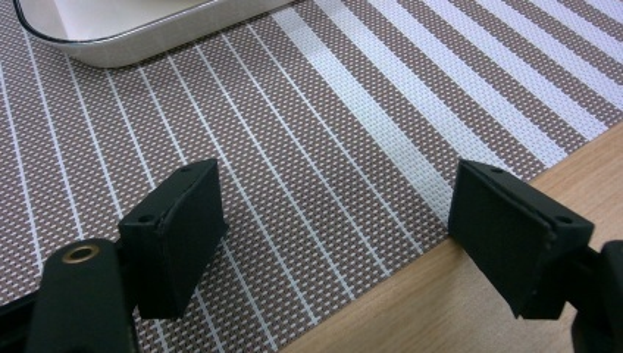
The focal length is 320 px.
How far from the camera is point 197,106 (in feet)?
0.411

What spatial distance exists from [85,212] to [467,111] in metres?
0.143

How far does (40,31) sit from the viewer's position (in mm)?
121

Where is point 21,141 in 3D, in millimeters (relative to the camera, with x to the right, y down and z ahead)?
(-108, -13, 118)

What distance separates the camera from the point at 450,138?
11.8cm

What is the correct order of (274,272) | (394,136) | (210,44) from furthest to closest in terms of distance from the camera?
(210,44) > (394,136) > (274,272)

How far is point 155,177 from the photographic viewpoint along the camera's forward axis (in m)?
0.111

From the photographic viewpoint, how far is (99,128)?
121 millimetres

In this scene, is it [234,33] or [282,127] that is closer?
[282,127]

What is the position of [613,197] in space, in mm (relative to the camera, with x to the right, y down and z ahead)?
(103, 7, 108)

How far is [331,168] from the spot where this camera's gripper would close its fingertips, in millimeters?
6

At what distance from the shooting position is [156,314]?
0.220 ft

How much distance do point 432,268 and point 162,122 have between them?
10.9 cm

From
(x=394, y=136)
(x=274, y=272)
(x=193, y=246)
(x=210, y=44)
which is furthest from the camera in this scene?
(x=210, y=44)

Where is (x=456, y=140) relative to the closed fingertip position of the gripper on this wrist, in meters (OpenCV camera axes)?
(0.044, -0.015, 0.006)

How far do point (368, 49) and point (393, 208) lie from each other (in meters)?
0.074

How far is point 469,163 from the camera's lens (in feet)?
0.279

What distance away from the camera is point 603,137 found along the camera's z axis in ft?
0.390

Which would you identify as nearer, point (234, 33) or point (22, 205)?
point (22, 205)

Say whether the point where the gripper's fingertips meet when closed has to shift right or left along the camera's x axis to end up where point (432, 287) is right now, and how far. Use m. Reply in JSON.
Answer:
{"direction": "right", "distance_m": 0.026}

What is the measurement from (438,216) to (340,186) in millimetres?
34

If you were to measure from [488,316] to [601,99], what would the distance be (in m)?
0.103

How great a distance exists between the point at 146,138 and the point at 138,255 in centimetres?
6.9

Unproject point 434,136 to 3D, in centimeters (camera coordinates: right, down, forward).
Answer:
(4.6, -1.5, 11.9)

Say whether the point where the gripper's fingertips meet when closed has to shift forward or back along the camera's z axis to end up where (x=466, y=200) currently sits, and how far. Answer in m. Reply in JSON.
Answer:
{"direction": "back", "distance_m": 0.028}

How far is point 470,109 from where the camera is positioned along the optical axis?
0.408 feet

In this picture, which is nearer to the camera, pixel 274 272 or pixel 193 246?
pixel 193 246
